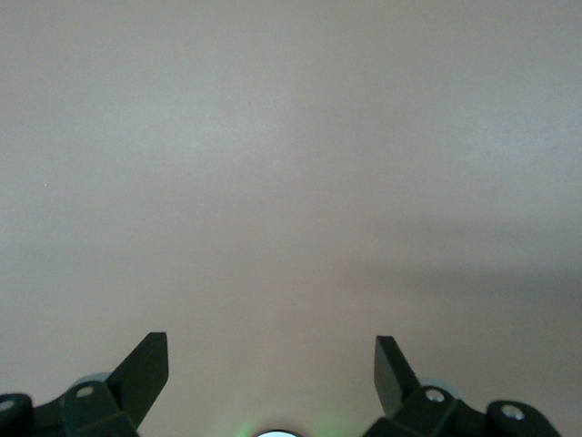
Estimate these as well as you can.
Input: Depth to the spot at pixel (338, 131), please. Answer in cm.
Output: about 60.3cm
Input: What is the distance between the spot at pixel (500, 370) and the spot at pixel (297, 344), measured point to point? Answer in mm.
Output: about 373mm
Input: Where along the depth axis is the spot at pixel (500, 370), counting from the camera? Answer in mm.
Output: about 637mm
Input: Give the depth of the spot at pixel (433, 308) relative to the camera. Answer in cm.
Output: about 63.1cm
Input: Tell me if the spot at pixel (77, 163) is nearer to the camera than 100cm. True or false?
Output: true
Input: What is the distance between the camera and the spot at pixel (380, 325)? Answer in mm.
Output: about 642mm
